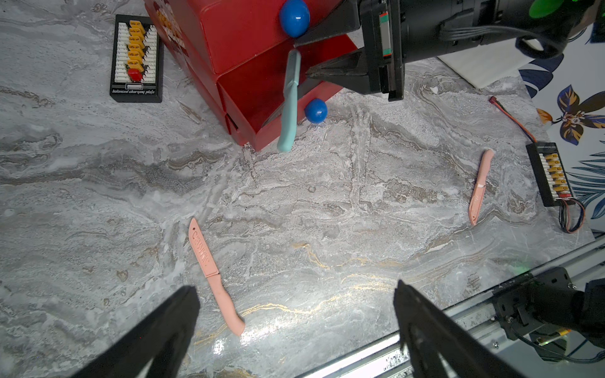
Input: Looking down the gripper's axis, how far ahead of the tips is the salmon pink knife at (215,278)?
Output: Estimated 156 mm.
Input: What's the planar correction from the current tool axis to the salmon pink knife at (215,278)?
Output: It's 123 mm to the left and 177 mm down.
